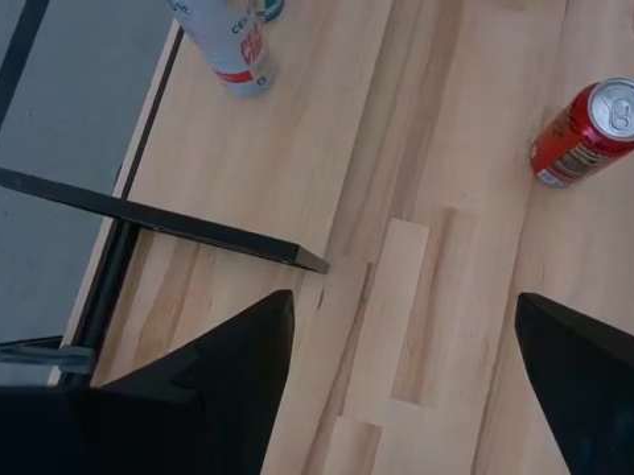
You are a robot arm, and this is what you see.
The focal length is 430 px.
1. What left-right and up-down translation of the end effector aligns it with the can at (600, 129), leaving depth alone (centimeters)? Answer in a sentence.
Before approaching the can at (600, 129), the arm must first move 16.4 cm right and 2.4 cm up.
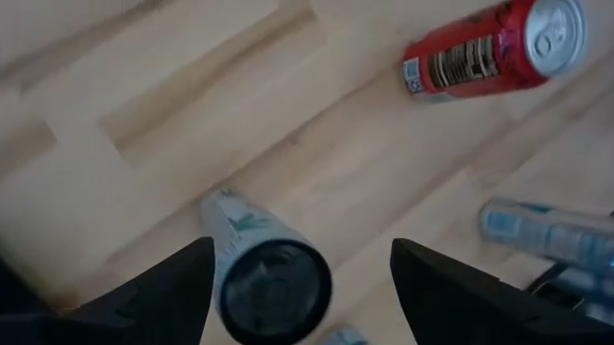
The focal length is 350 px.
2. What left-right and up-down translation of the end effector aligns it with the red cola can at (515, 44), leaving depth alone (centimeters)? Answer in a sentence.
Before approaching the red cola can at (515, 44), the arm must first move 14.5 cm right and 7.2 cm up.
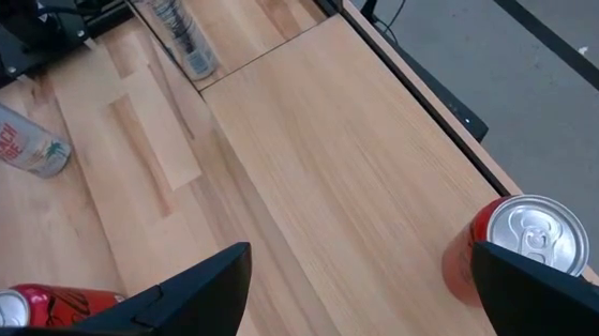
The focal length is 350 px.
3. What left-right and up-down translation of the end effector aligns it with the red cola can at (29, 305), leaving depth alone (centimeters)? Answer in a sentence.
Before approaching the red cola can at (29, 305), the arm must first move 24.4 cm left and 11.8 cm down.
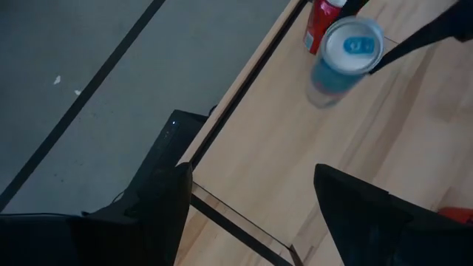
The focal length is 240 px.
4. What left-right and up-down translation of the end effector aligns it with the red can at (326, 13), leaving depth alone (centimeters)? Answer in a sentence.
Before approaching the red can at (326, 13), the arm must first move 11.1 cm right and 10.2 cm up.
